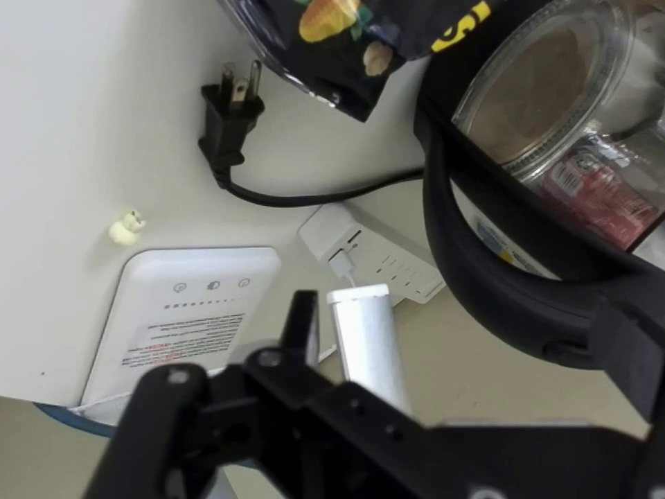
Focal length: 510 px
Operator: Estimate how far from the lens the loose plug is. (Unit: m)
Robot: 0.253 meters
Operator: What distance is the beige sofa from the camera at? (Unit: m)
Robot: not in frame
